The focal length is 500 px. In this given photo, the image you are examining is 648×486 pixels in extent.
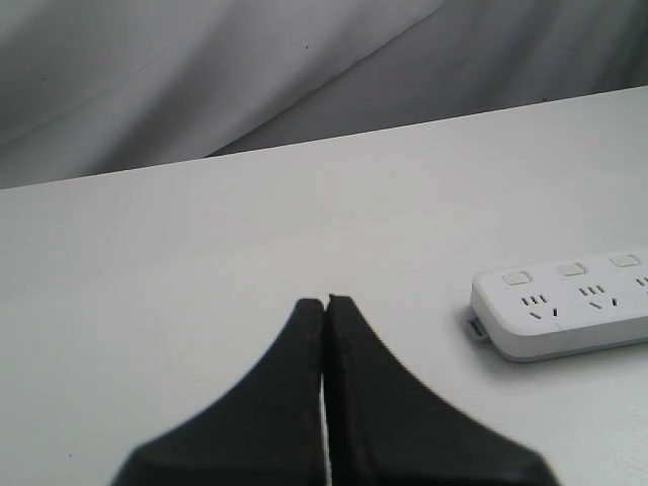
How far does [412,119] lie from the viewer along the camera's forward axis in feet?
3.21

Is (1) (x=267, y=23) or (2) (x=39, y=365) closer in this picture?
(2) (x=39, y=365)

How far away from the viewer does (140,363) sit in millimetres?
369

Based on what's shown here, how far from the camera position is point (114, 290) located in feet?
1.47

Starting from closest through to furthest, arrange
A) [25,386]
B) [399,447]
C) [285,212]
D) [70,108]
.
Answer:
[399,447], [25,386], [285,212], [70,108]

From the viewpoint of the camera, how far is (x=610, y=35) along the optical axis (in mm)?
1002

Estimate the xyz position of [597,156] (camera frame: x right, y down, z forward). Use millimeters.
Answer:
(311, -72, 568)

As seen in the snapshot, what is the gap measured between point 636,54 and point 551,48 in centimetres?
21.0

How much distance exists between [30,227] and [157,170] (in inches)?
6.39

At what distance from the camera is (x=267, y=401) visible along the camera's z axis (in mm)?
71

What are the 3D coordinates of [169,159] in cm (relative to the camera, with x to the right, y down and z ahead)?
(-26.8, -10.8, 88.0)

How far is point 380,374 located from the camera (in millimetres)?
81

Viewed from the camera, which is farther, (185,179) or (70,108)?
(70,108)

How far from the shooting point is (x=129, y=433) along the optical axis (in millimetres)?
319

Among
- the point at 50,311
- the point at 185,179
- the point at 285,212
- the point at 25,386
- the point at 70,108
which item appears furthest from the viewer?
the point at 70,108

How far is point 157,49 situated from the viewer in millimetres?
789

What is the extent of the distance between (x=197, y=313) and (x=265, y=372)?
34.4cm

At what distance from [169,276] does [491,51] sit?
77.2 cm

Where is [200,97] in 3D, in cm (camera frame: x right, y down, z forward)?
(-20.4, -20.7, 84.4)

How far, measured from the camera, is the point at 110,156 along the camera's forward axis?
0.85 metres

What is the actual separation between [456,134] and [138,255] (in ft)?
1.39

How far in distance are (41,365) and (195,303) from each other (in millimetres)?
119
